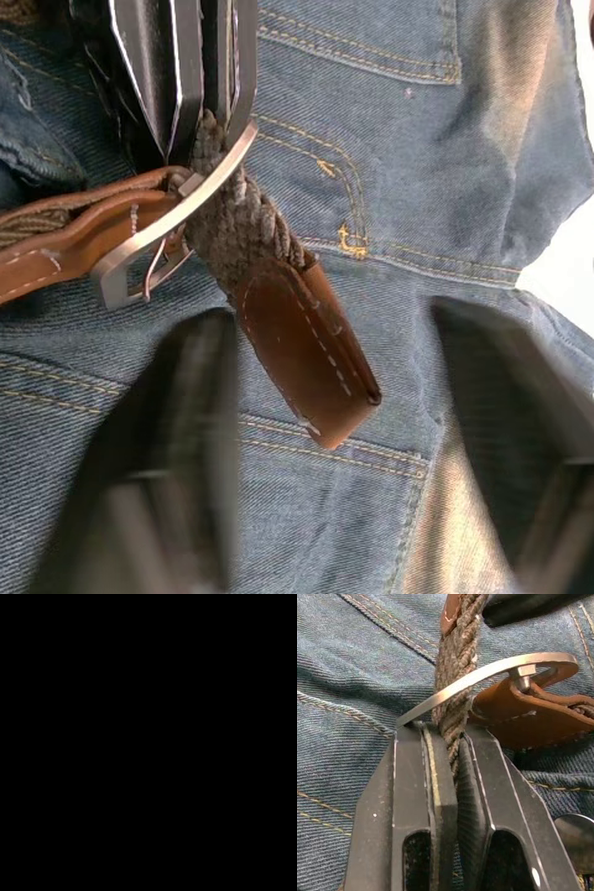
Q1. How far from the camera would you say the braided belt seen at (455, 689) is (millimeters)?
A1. 71 millimetres.

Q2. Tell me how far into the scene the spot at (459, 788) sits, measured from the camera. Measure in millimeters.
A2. 71 millimetres.

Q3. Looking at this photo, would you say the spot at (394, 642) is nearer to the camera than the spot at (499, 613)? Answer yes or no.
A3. No.

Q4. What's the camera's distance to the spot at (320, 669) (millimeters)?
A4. 135 millimetres.

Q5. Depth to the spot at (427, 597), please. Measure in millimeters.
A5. 189 millimetres.

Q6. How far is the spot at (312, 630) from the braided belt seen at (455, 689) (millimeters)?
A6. 117 millimetres.

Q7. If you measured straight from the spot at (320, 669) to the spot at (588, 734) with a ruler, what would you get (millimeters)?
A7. 106 millimetres.

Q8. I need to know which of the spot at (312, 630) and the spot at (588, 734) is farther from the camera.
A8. The spot at (312, 630).

